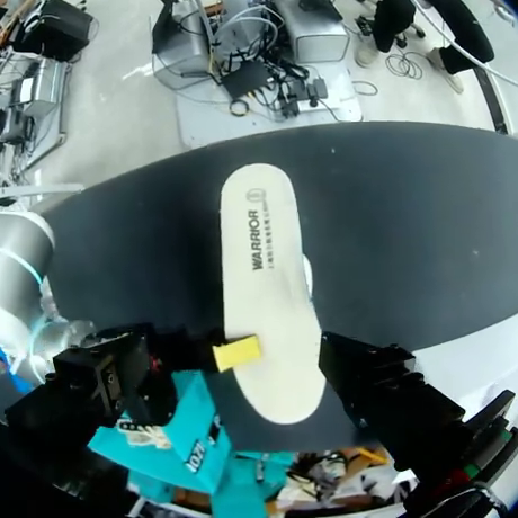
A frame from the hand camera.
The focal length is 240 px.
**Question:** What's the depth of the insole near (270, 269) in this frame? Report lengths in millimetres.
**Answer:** 192

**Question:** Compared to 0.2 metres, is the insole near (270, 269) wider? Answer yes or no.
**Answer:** no

